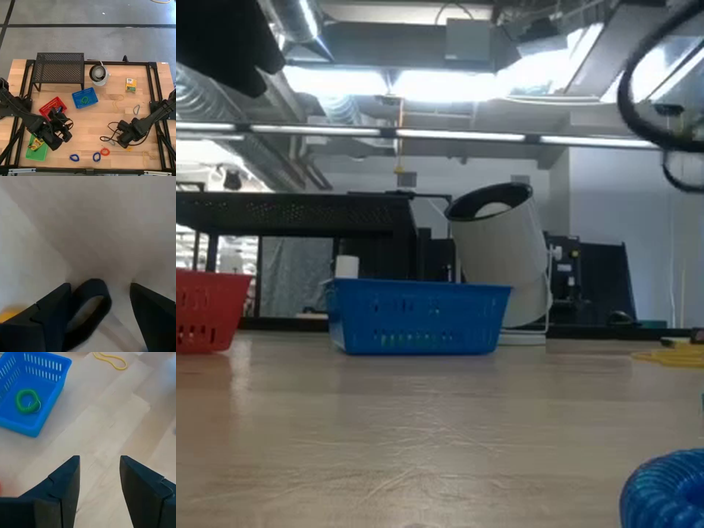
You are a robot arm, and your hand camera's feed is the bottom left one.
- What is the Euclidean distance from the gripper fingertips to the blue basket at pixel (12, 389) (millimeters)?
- Roughly 280 mm
